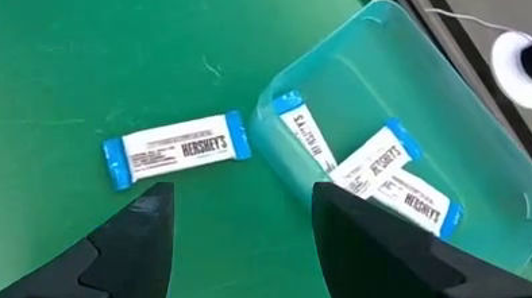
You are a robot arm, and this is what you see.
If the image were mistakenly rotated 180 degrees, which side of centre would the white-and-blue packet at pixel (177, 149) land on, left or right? right
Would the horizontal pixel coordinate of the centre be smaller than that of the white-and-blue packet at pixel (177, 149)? no
